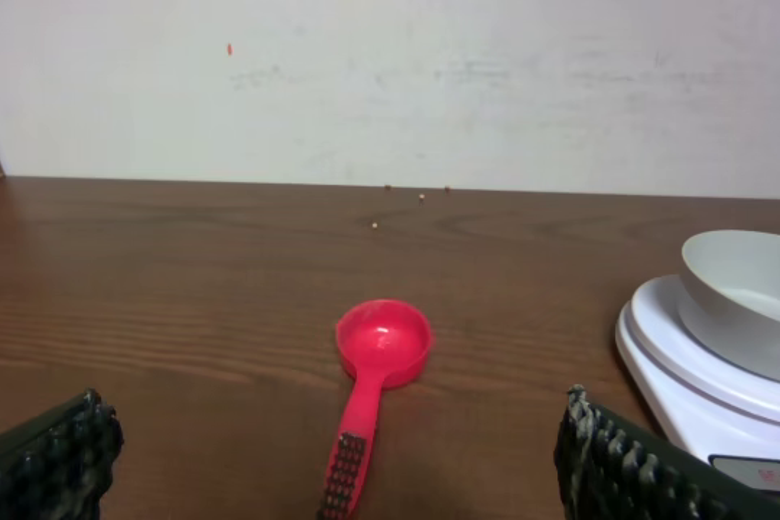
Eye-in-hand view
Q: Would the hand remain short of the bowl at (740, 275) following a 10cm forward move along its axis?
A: yes
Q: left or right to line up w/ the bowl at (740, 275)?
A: right
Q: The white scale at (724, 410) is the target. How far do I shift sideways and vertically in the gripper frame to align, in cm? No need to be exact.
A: right: 23cm, down: 13cm
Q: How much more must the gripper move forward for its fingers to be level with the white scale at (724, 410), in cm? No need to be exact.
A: about 14cm
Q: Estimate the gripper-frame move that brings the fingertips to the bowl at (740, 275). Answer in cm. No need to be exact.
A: right: 29cm, down: 8cm, forward: 23cm
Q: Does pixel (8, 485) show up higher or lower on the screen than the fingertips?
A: lower
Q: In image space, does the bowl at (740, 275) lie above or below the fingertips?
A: above
